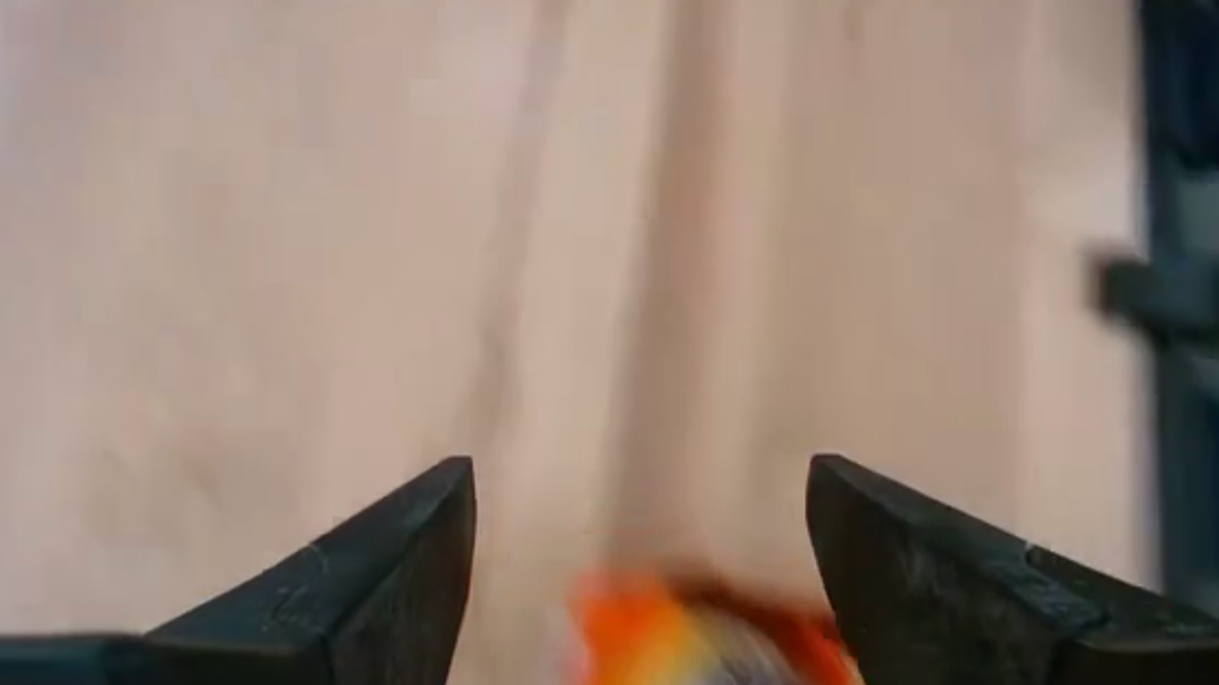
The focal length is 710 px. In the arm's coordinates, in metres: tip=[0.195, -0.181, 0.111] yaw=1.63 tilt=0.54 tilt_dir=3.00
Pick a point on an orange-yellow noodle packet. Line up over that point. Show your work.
Orange-yellow noodle packet: at (716, 681)
Spot straight below the gripper: (568, 502)
Error right in the picture ≈ 0.028 m
Error up in the picture ≈ -0.041 m
Picture right, in the arm's axes = (cos(yaw), sin(yaw)) = (cos(1.63), sin(1.63)) = (-0.059, 0.998)
Picture up, in the arm's axes = (-sin(yaw), cos(yaw)) = (-0.998, -0.059)
Move = error right * picture right + error up * picture up = 0.028 * (-0.059, 0.998) + (-0.041) * (-0.998, -0.059) = (0.039, 0.030) m
Target = tip + move = (0.195, -0.181) + (0.039, 0.030) = (0.234, -0.151) m
Distance to move = sqrt(0.039^2 + 0.030^2) = 0.049 m
Lined up before moving (within 0.02 m)? 0.049 >= 0.02, so no
